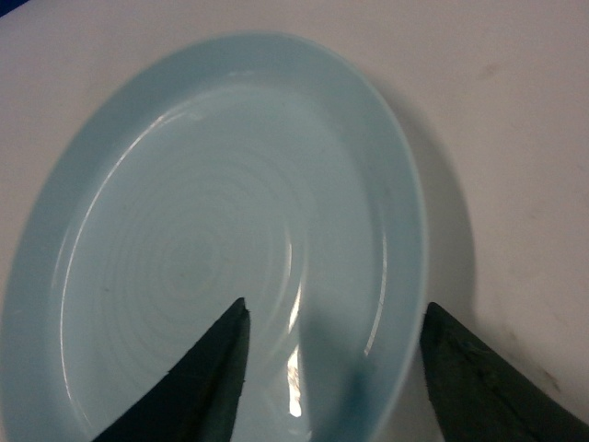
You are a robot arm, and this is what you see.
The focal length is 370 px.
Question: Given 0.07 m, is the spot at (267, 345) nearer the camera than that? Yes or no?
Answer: No.

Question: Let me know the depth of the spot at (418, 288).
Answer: Approx. 10.4 cm.

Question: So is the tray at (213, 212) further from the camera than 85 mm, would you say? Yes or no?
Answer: Yes.

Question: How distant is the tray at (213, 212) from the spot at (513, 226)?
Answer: Approx. 10.6 cm.

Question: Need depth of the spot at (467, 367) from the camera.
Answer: Approx. 7.6 cm.

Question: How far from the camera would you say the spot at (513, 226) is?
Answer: Approx. 10.3 cm.

